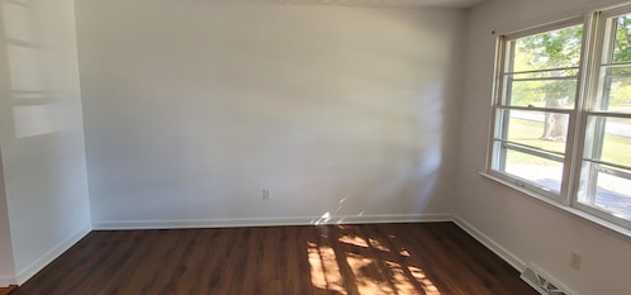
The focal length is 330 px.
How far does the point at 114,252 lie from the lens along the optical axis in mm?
3069

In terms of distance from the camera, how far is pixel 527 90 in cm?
294

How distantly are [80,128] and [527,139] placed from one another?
431 cm

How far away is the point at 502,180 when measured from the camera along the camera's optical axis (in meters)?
3.15

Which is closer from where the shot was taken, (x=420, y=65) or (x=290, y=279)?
(x=290, y=279)

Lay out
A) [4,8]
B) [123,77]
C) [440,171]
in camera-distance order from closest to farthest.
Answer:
[4,8] → [123,77] → [440,171]

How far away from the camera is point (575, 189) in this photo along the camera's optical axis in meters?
2.40

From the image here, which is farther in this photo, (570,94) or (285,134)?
(285,134)

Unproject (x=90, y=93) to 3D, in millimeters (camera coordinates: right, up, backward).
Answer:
(-2307, 561, -3260)

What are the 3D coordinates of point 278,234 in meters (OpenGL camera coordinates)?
(-0.40, -0.93, -3.50)

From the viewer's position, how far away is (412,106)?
367 cm

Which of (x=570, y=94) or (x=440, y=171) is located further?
(x=440, y=171)

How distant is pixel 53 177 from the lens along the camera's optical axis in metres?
2.90

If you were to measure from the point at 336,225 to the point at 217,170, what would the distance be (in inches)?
58.2

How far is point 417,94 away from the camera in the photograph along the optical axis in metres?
3.65

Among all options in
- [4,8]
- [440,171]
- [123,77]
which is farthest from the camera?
[440,171]

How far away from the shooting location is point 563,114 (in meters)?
2.54

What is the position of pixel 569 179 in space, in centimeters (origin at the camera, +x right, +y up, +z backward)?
(185, -23, -243)

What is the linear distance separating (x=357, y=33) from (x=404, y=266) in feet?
7.73

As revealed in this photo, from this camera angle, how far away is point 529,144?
2.93 m

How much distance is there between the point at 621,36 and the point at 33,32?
4352 millimetres

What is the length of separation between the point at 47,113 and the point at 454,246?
3974 mm

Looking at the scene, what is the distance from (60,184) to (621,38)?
14.9 feet
